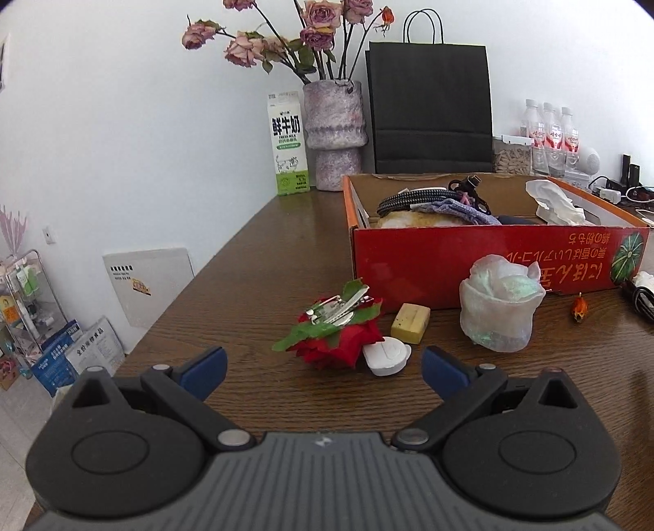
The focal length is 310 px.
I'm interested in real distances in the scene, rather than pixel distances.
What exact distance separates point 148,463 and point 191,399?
1.14 inches

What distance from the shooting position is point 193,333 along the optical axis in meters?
0.236

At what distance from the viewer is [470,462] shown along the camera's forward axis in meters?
0.047

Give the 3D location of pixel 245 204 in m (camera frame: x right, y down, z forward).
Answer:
(-0.213, -0.185, 0.795)

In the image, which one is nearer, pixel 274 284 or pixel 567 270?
pixel 567 270

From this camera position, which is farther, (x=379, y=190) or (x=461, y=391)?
(x=379, y=190)

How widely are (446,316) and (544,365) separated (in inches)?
3.44

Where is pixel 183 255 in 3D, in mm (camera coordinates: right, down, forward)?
(-448, -55, 897)

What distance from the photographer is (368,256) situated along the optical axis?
208mm

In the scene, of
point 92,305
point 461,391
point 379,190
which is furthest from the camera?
point 92,305

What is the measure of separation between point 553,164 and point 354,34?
0.534 m

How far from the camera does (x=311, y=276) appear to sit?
1.009ft

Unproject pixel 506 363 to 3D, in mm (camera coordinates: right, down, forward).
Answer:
(120, 60, 169)

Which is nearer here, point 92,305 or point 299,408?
point 299,408

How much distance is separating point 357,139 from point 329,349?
0.528 metres

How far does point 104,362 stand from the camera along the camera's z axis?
1.037 meters

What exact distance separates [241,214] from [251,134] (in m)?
0.221

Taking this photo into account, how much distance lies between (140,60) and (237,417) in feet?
3.180

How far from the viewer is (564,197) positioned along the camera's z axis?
22.9 centimetres

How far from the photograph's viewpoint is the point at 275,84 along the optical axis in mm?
638

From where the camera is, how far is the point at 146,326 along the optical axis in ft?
3.529

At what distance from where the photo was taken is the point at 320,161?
2.068ft

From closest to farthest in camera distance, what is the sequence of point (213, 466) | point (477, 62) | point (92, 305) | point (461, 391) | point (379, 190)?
point (213, 466) < point (461, 391) < point (379, 190) < point (477, 62) < point (92, 305)
